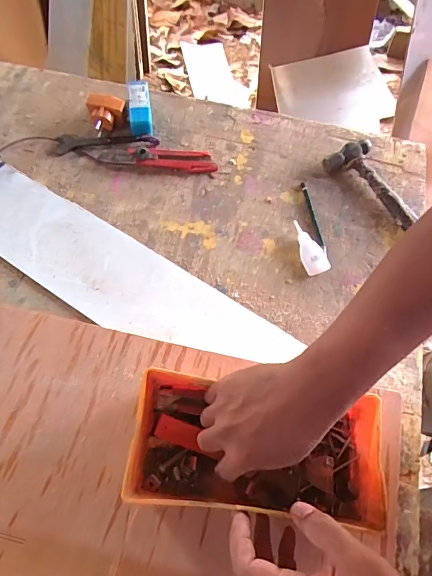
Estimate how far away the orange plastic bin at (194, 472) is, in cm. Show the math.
Opposite edges: (130, 445), (384, 474)
Physical size ~ 26.0 cm
Apparent size = sqrt((384 - 130)**2 + (474 - 445)**2) = 256 px
Focal length ~ 400 px
Distance from the camera = focal length * physical size / apparent size = 400 * 26.0 / 256 = 40.6 cm
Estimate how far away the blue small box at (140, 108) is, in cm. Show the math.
Opposite edges: (138, 81), (141, 135)
Physical size ~ 8.7 cm
Apparent size = sqrt((141 - 138)**2 + (135 - 81)**2) = 54 px
Distance from the camera = focal length * physical size / apparent size = 400 * 8.7 / 54 = 64.4 cm
